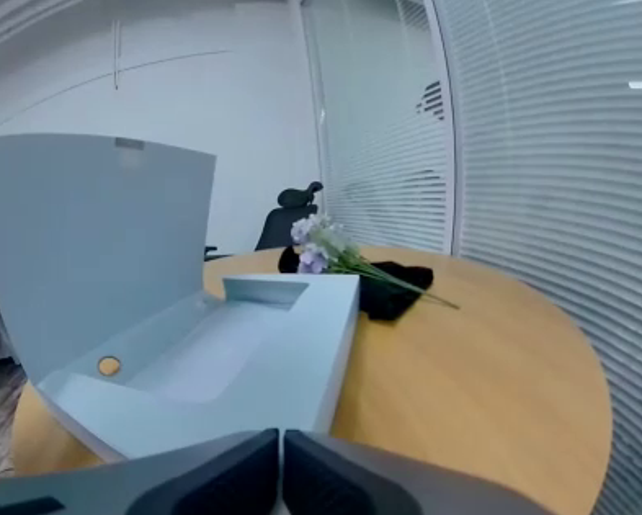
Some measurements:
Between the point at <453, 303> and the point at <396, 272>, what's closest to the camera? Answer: The closer one is the point at <453, 303>.
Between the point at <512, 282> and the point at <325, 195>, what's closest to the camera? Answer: The closer one is the point at <512, 282>.
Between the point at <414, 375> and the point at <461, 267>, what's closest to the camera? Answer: The closer one is the point at <414, 375>.
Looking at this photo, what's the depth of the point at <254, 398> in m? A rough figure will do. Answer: It's 0.12 metres away.
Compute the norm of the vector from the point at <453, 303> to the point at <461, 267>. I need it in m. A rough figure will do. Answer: My estimate is 0.26 metres.
